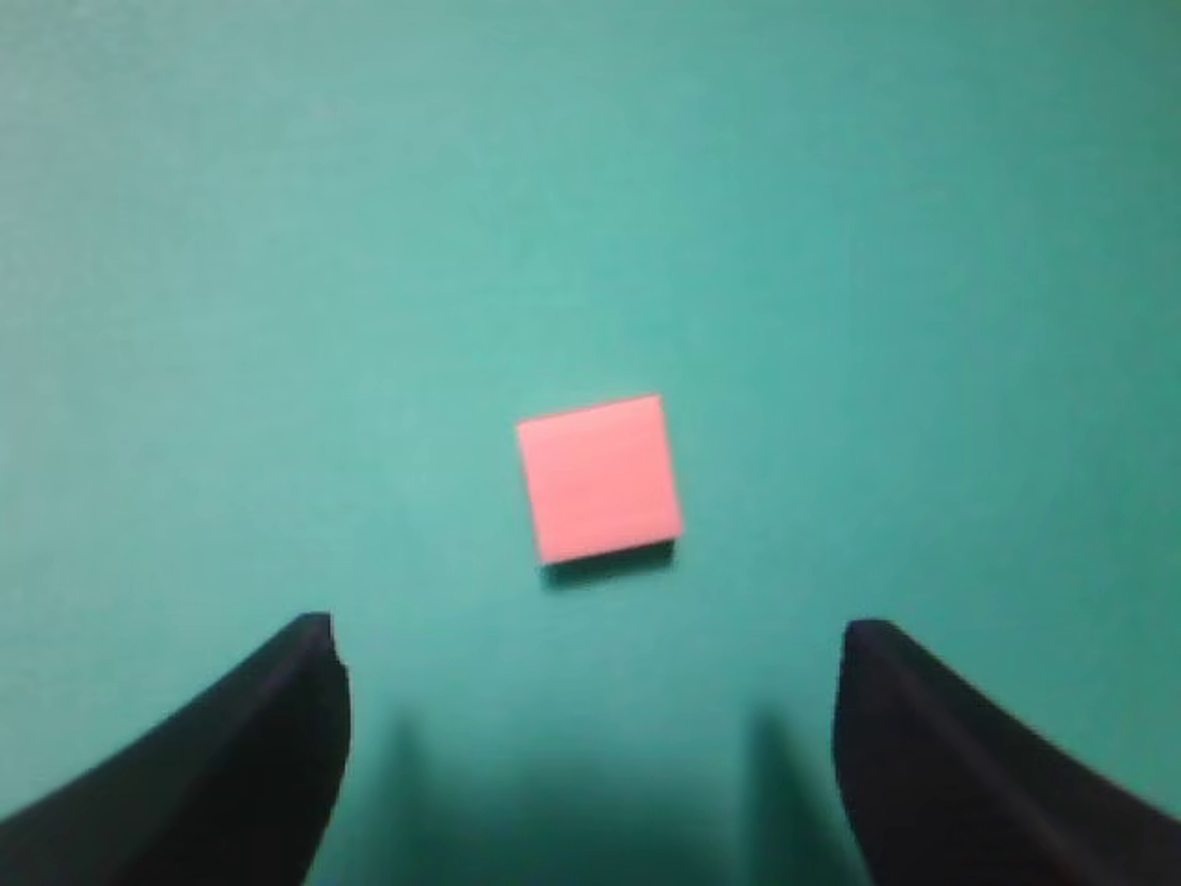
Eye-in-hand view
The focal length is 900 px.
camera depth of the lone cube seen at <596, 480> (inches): 7
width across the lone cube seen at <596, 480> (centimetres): 3
